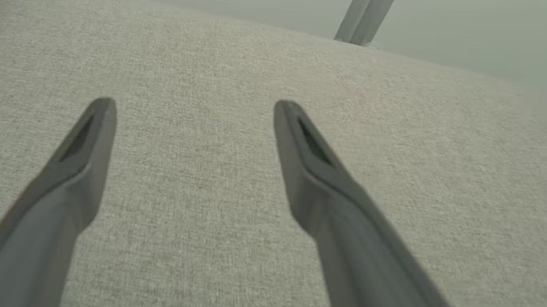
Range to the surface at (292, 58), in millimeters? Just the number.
355
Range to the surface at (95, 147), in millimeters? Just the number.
81
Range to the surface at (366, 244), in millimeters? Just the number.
74
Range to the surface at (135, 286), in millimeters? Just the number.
167
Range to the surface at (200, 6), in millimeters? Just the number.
672
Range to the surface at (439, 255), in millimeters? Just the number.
240
